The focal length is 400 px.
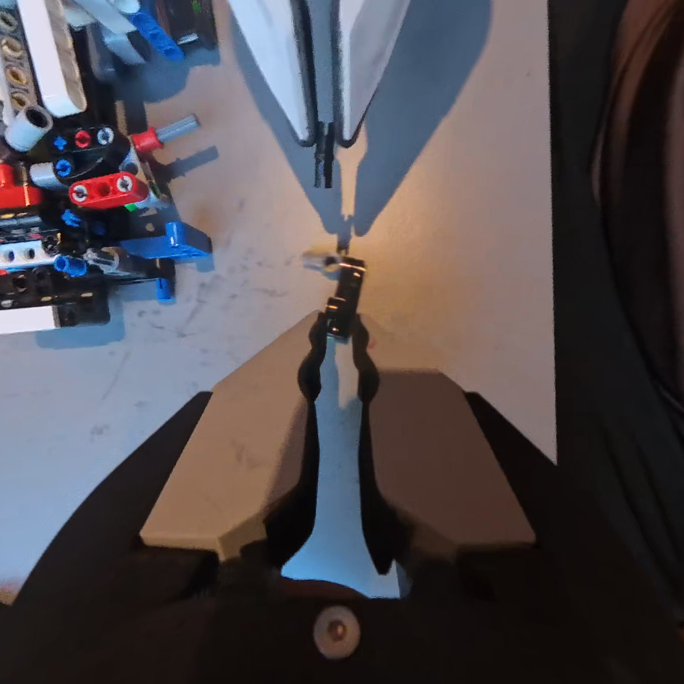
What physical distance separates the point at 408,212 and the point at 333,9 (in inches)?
2.94

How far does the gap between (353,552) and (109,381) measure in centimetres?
12.3

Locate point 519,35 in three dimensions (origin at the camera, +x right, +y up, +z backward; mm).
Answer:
(63, 108, -145)

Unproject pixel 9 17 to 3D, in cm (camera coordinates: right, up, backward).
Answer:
(-10.1, 9.8, -12.4)

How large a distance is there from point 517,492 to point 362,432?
0.078 m

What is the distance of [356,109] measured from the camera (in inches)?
3.91

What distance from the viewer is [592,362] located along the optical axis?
22.8 centimetres

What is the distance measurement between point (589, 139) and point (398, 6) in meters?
0.184

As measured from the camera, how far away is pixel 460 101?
5.83 inches

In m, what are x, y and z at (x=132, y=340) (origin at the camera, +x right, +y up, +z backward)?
(-0.086, 0.000, -0.163)

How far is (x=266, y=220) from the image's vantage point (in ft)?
0.512

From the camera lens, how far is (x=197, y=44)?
15.4cm

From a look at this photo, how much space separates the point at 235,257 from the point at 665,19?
9.74 inches

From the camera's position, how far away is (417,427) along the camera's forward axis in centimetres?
8.5

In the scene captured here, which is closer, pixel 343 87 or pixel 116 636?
pixel 116 636

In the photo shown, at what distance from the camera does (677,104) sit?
0.180 metres

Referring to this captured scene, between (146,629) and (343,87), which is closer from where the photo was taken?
(146,629)

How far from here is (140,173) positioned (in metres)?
0.138

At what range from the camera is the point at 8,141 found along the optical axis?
125 millimetres

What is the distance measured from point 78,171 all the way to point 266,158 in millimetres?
63
